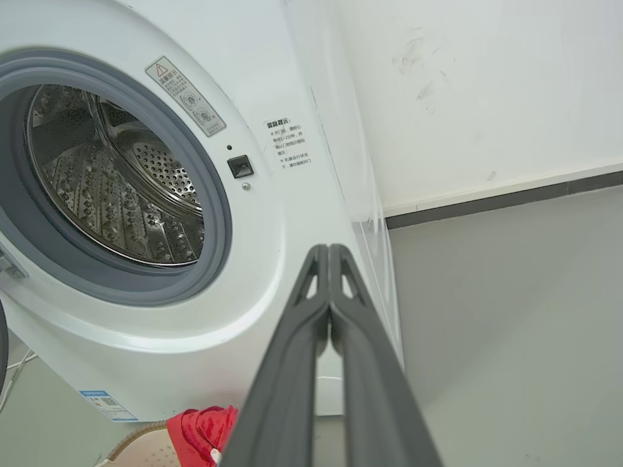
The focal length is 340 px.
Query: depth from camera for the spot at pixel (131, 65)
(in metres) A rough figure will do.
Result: 0.32 m.
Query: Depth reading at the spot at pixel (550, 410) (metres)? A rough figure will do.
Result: 0.49 m.
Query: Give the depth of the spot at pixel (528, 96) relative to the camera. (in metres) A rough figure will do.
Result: 0.80 m.
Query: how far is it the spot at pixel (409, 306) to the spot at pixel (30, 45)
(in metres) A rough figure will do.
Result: 0.75 m.
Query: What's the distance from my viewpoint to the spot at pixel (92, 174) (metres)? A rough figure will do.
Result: 0.75 m.
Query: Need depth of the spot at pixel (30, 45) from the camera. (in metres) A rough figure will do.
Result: 0.32 m.
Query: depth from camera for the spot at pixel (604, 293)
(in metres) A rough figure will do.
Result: 0.62 m.
